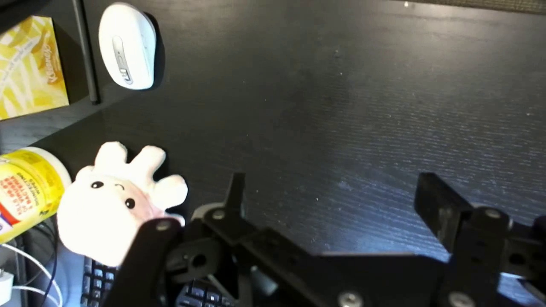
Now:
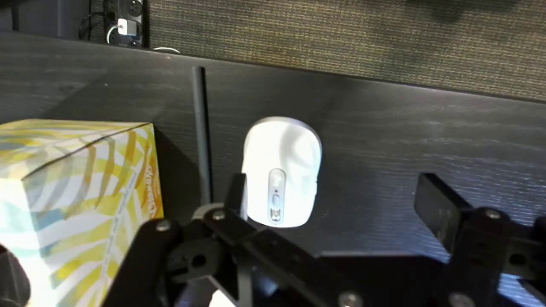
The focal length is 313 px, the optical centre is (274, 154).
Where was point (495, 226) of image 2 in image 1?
on the gripper
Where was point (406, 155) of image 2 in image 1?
[211, 33]
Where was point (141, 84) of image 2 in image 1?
out of view
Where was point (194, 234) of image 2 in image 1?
on the gripper
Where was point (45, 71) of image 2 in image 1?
out of view
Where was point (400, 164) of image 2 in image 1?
[209, 41]
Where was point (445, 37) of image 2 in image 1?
out of view
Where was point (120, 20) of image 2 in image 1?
out of view
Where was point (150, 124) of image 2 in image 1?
[48, 17]
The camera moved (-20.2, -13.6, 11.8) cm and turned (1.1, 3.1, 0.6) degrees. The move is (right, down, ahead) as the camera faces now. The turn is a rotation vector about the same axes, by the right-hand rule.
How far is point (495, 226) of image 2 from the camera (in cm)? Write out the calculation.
In image 1: it moves with the camera, so can't triangulate
Depth by eye ~ 10.9 cm
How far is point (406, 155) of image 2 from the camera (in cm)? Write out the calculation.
In image 1: (211, 33)
Lens distortion: small
With the camera's turn undone = (211, 33) rotated by (-1.1, -3.1, -0.6) degrees = (192, 39)
Shift in x = 192 - 406 = -214 px
Pixels from centre = 192 - 274 = -82 px
Depth = (focal length * move right - pixels from centre * move ahead) / shift = (313 * (-20.2) - (-82) * 11.8) / (-214) = (-6322.6 - (-967.6)) / (-214) = -5355 / (-214) = 25.0 cm
